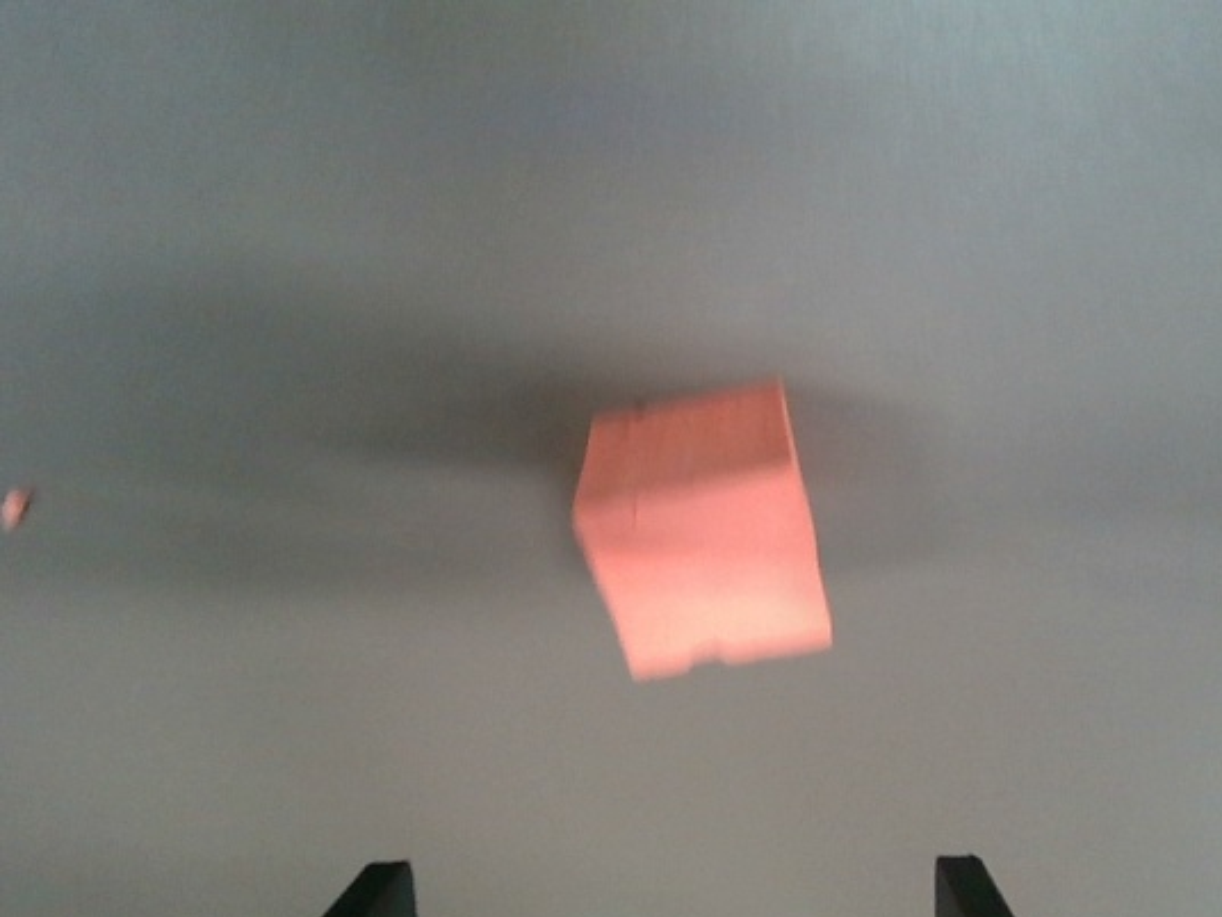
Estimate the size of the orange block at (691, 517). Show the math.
Real span ≈ 8.2 cm
Endpoints: (670, 403), (718, 658)
Span in the image = sqrt((718 - 670)^2 + (658 - 403)^2) = 259 px
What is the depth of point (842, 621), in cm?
32.9
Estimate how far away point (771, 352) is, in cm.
27.2
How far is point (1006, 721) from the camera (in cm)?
35.7
